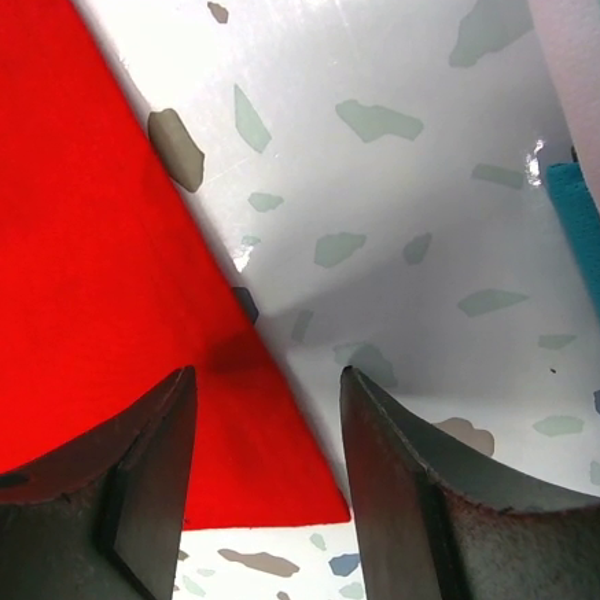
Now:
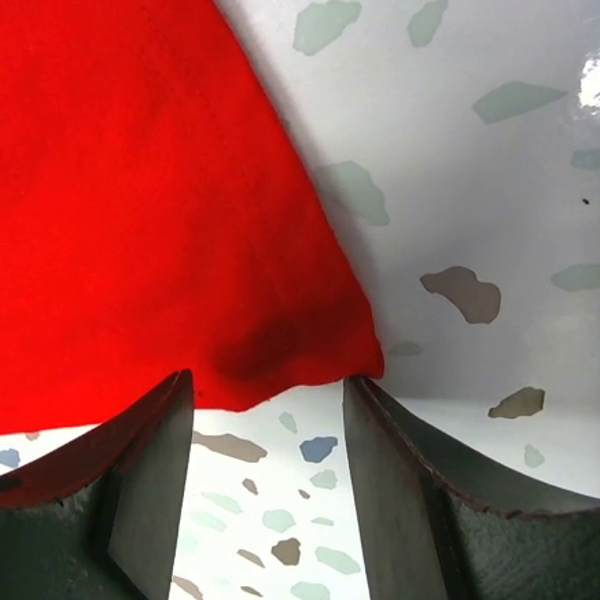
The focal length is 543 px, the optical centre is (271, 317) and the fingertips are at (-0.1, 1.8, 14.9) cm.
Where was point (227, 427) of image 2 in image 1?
[262, 546]
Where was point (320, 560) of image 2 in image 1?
out of view
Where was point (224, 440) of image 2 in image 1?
[260, 557]
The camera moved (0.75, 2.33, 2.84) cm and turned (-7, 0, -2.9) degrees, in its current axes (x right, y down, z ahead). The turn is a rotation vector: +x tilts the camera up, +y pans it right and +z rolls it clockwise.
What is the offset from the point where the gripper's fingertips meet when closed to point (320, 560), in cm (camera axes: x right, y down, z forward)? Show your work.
Same point in image 1: out of view, so can't triangulate
Depth by eye ≈ 20.8 cm
Right of the camera = (x − centre x) × depth ÷ focal length = (320 − 271) × 20.8 ÷ 543 = 1.9 cm
Down from the camera = (y − centre y) × depth ÷ focal length = (560 − 317) × 20.8 ÷ 543 = 9.3 cm
Offset = (right, down, depth) − fingertips = (1.9, 9.3, 20.8) − (-0.1, 1.8, 14.9) = (2.0, 7.5, 5.9) cm
If I closed now, would that point be between the fingertips? no
